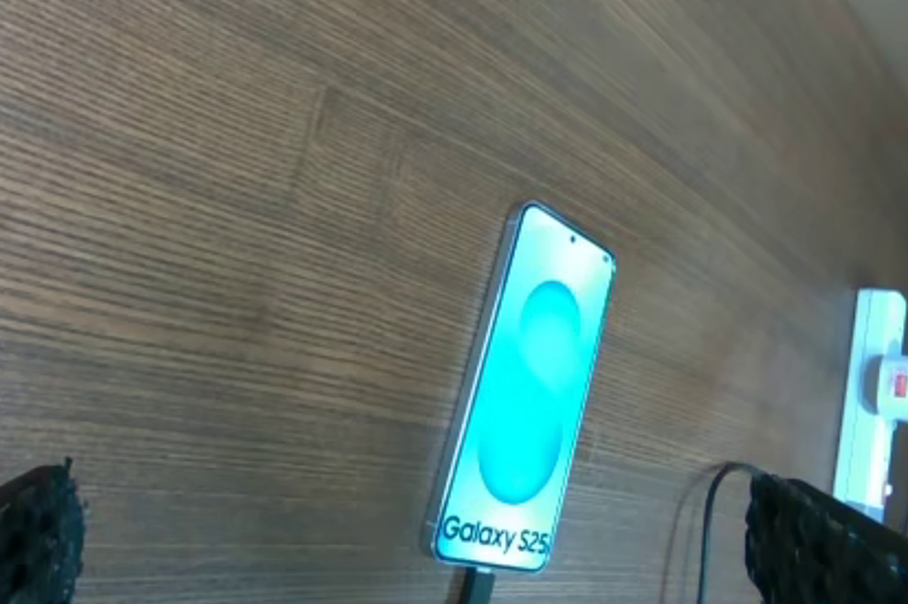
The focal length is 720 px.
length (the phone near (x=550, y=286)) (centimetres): 14.6
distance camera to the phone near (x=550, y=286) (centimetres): 30.4
